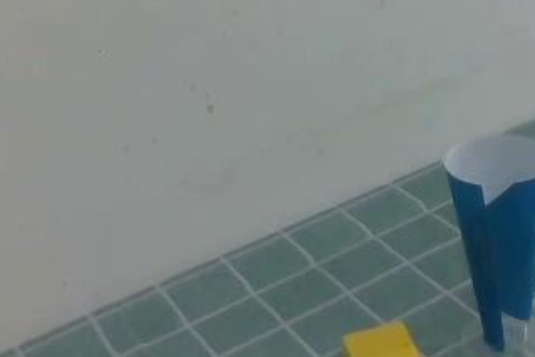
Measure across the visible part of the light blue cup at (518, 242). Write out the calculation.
Physical size ≈ 10.0 cm
Edge pixels: (494, 137), (532, 302)
Size in pixels = √((532 - 494)² + (302 - 137)²) = 169 px
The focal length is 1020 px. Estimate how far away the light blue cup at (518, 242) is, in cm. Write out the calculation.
Distance = focal length × physical size / size in pixels = 1020 × 10.0 / 169 = 60.4 cm
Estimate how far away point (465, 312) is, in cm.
66.0
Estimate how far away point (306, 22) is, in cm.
72.1
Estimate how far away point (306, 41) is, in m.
0.726
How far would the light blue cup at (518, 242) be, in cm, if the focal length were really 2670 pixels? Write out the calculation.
Distance = focal length × physical size / size in pixels = 2670 × 10.0 / 169 = 158.0 cm
